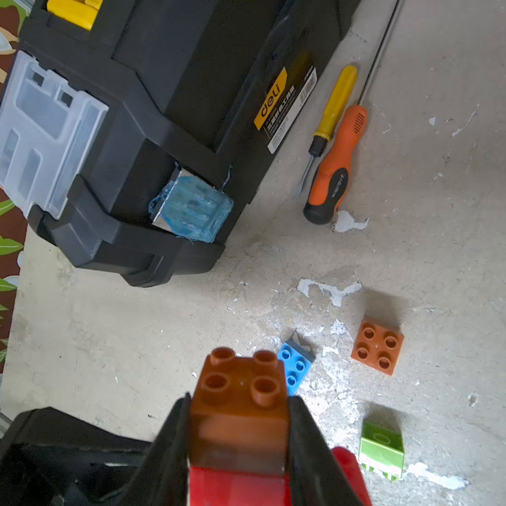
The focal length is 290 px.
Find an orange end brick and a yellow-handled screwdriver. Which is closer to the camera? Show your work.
Orange end brick: at (238, 412), depth ≈ 8.5 cm
Yellow-handled screwdriver: at (334, 109), depth ≈ 28.3 cm
Comparison: 8.5 < 28.3
Closer to the camera: orange end brick
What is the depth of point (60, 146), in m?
0.195
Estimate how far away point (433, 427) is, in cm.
23.9
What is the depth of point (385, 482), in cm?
25.1
